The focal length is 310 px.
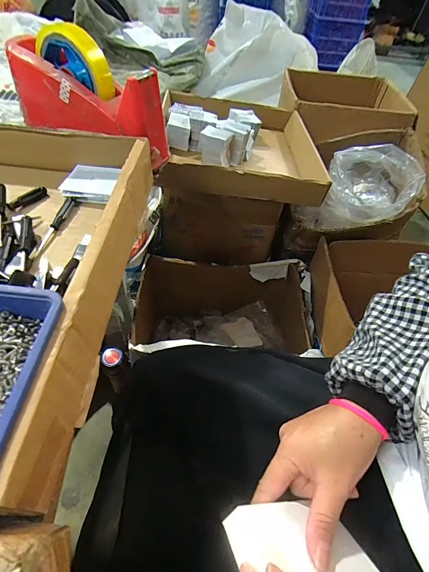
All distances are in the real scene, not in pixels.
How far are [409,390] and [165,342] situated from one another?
19.92 inches

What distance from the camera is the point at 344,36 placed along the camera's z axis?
199.2 cm

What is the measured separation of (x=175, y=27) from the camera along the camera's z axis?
6.723ft

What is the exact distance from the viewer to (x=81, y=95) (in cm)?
34.9

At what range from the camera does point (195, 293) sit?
91.7 cm

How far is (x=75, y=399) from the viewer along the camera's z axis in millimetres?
206

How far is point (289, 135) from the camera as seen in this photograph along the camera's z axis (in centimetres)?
84.3

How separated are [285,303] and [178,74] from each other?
3.109 feet

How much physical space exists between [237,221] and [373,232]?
32.3 cm

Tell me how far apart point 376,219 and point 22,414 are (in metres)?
0.78

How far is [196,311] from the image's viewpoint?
3.299ft

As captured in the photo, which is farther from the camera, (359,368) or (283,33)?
(283,33)

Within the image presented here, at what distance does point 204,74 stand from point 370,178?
82.7 cm

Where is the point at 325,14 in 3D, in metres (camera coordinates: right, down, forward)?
(0.724, -1.768, 2.006)

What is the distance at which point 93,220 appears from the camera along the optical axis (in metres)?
0.34

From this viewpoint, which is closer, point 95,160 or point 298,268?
point 95,160

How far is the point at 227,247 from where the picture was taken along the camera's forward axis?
2.822ft

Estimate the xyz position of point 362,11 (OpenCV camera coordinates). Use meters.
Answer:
(0.936, -1.738, 1.950)

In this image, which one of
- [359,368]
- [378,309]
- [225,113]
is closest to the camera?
[359,368]

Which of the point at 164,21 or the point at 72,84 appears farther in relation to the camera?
the point at 164,21

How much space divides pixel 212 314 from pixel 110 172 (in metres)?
0.69

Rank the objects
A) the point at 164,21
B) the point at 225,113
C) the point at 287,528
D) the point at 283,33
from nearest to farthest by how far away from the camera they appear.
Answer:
the point at 287,528
the point at 225,113
the point at 283,33
the point at 164,21

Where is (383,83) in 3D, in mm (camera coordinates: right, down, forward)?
(559, -671, 1020)
